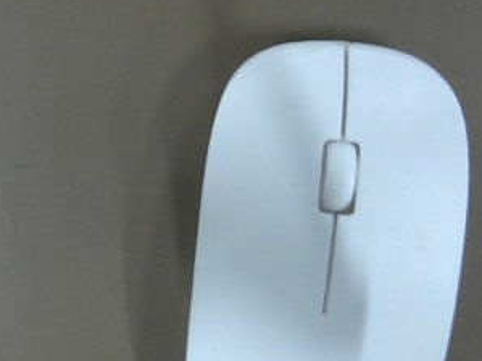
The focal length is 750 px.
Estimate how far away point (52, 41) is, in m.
0.18
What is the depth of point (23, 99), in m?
0.18
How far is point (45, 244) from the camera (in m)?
0.19
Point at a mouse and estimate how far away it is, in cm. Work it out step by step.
Position in the image: (334, 199)
Opposite edges: (195, 249), (458, 276)
Apparent size = √((458 − 195)² + (276 − 249)²) = 264 px
Real size ≈ 5.8 cm
Distance = focal length × real size ÷ apparent size = 750 × 5.8 ÷ 264 = 16.5 cm
